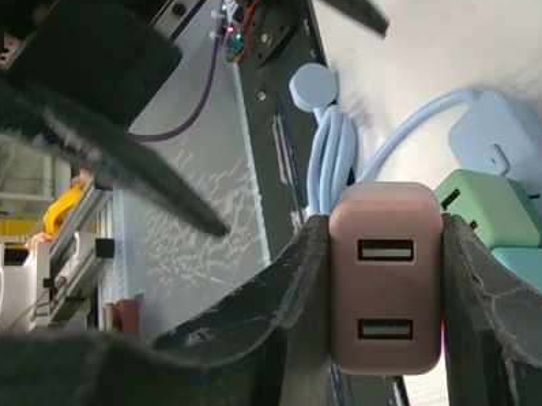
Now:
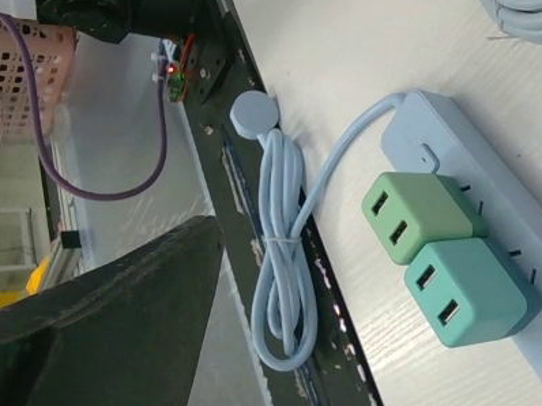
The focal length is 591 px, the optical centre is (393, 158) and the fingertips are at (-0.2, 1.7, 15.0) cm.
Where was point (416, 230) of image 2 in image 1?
[487, 233]
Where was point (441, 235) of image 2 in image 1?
[510, 241]
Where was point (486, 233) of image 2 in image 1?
out of view
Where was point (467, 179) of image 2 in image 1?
[538, 187]
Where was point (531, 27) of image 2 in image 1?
out of view
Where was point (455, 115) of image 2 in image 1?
[531, 120]
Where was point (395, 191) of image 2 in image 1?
[469, 190]
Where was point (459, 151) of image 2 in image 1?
[534, 159]
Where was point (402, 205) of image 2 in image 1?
[475, 205]
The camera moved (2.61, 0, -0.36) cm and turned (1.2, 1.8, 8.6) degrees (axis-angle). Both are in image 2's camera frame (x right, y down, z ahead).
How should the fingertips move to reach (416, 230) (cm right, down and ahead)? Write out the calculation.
In image 1: (487, 233)
Lens distortion: small
With the camera's turn undone = (487, 233) rotated by (-1.2, -1.8, -8.6) degrees = (479, 232)
Disparity in x = 479 - 416 = 63 px
Pixels from centre = 479 - 393 = 86 px
Depth = (focal length * move right - pixels from centre * move ahead) / disparity = (591 * 2.61 - 86 * (-0.36)) / 63 = (1542.51 - (-30.96)) / 63 = 1573.47 / 63 = 25.0 cm
Right of the camera = (x - centre x) * depth / focal length = (416 - 393) * 25.0 / 591 = 1.0 cm
Down from the camera = (y - centre y) * depth / focal length = (230 - 158) * 25.0 / 591 = 3.0 cm
From the fingertips = (right, down, depth) - fingertips = (1.0, 3.0, 25.0) - (-0.2, 1.7, 15.0) = (1.2, 1.3, 10.0) cm
Between the fingers? no
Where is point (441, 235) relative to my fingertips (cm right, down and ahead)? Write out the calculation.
In image 1: (510, 241)
Lens distortion: small
With the camera's turn undone = (510, 241) rotated by (-1.2, -1.8, -8.6) degrees = (503, 236)
Disparity in x = 503 - 441 = 62 px
Pixels from centre = 503 - 393 = 110 px
Depth = (focal length * move right - pixels from centre * move ahead) / disparity = (591 * 2.61 - 110 * (-0.36)) / 62 = (1542.51 - (-39.6)) / 62 = 1582.11 / 62 = 25.5 cm
Right of the camera = (x - centre x) * depth / focal length = (441 - 393) * 25.5 / 591 = 2.1 cm
Down from the camera = (y - centre y) * depth / focal length = (235 - 158) * 25.5 / 591 = 3.3 cm
From the fingertips = (right, down, depth) - fingertips = (2.1, 3.3, 25.5) - (-0.2, 1.7, 15.0) = (2.3, 1.6, 10.5) cm
Between the fingers? no
